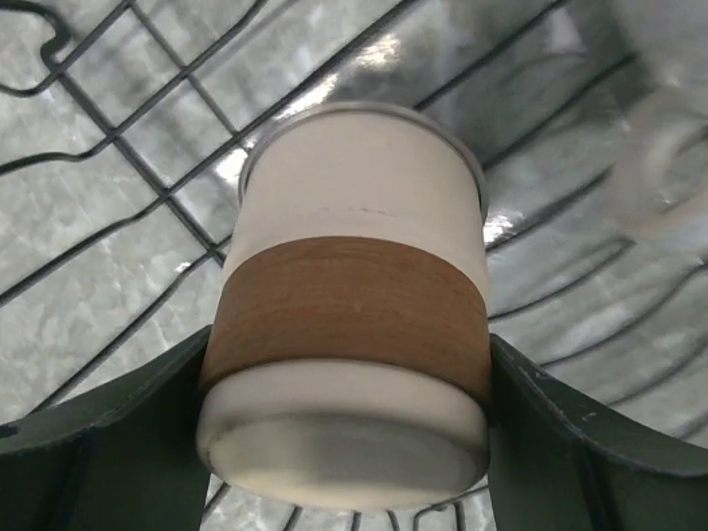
10 centimeters of clearance, enough for the tan cup? (yes/no)
Answer:
Yes.
Estimate the camera's range to the tan cup.
Answer:
About 9.3 centimeters.
Okay, and how long is the tan cup?
Answer:
About 9.9 centimeters.
